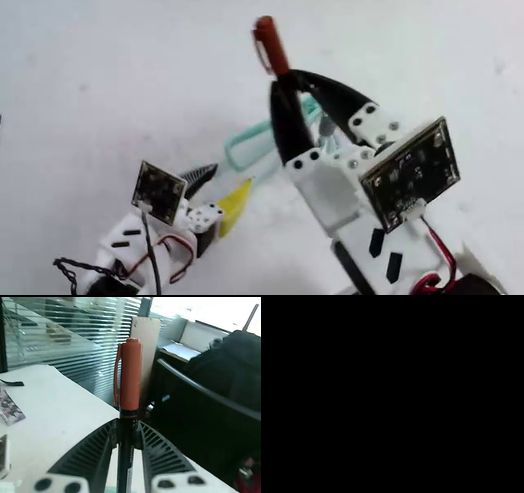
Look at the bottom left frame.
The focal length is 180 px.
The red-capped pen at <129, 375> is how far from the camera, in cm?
Roughly 11.6 centimetres

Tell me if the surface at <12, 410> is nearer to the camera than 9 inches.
No

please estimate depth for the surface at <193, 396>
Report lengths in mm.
Roughly 641 millimetres

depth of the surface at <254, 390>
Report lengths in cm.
Roughly 66.8 centimetres

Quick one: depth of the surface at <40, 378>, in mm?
Roughly 725 millimetres

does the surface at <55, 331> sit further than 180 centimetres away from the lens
No

